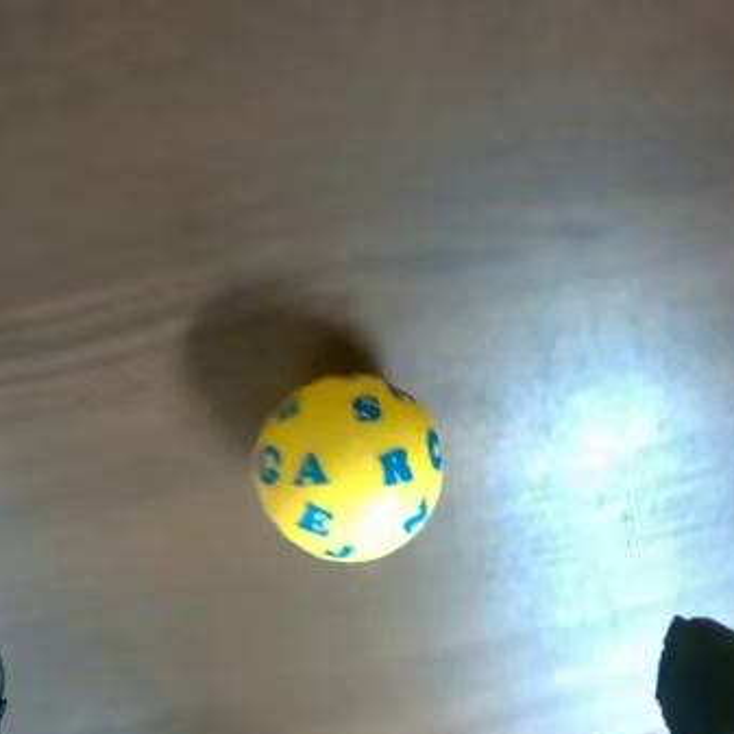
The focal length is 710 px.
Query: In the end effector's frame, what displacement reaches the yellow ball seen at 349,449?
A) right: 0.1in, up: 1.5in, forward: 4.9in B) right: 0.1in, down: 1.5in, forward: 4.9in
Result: B)
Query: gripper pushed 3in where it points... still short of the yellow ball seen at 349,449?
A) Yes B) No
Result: A)
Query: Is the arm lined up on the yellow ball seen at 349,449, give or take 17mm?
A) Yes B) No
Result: B)
